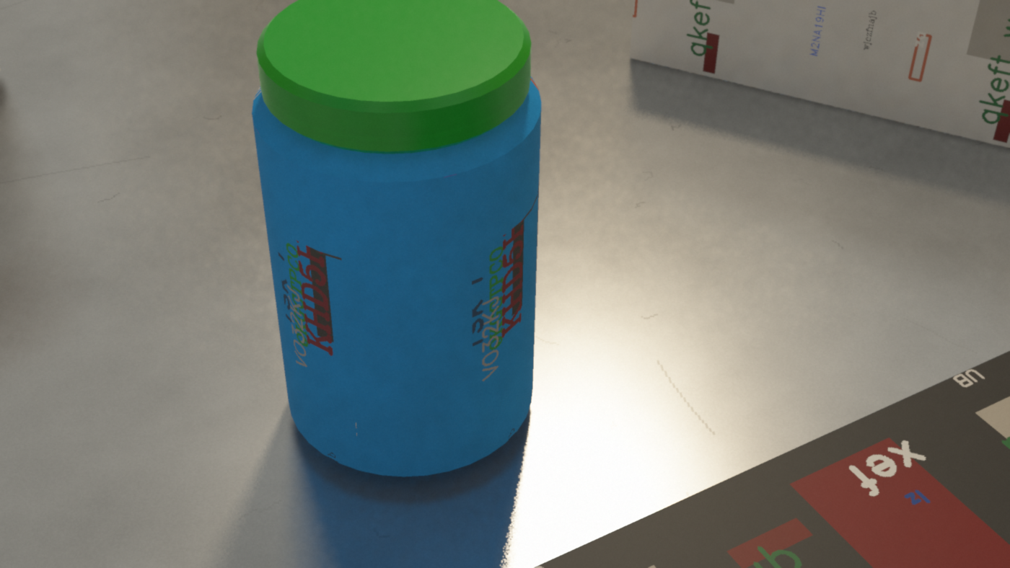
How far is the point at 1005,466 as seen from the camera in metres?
0.381

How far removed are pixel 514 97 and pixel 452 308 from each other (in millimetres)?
60

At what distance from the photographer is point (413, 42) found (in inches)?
13.63

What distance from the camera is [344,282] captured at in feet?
1.162

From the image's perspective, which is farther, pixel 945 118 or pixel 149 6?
pixel 149 6

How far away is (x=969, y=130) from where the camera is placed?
1.821 feet

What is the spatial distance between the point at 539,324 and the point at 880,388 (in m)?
0.115

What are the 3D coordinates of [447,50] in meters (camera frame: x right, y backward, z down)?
(-0.015, -0.343, -0.060)

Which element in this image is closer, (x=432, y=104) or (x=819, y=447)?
(x=432, y=104)

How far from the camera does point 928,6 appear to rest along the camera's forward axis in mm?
533

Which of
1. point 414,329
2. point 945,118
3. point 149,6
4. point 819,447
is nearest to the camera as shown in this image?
point 414,329

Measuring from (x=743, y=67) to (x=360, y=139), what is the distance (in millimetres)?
299

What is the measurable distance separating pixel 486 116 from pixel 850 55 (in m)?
0.276

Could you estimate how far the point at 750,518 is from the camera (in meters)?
0.365

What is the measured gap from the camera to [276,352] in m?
0.449

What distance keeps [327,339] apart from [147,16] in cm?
32.6

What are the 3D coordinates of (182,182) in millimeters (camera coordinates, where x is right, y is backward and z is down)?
(-127, -528, -40)

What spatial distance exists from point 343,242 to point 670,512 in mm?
116

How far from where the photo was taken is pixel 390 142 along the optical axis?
32.8 centimetres

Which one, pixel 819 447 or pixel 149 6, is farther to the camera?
pixel 149 6

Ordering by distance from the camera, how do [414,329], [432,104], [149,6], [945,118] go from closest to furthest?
[432,104] → [414,329] → [945,118] → [149,6]

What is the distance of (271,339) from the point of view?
1.490ft

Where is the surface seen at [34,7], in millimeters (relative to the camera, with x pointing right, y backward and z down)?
(-227, -644, -133)
